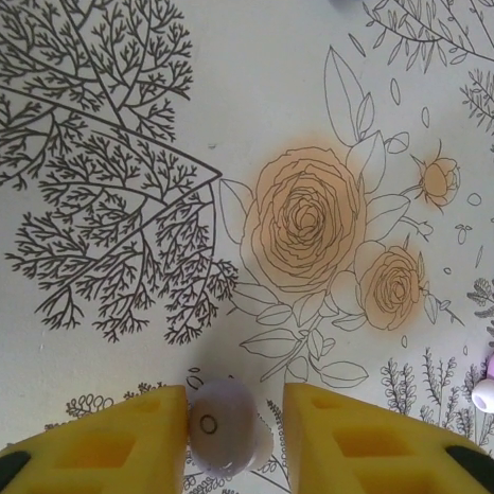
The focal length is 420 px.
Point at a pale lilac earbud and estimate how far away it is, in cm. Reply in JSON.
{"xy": [223, 439], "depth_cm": 8.8}
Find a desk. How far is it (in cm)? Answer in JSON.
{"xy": [49, 312], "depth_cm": 8.0}
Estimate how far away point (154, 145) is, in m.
0.09
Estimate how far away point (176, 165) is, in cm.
8.9
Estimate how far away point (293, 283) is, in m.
0.11
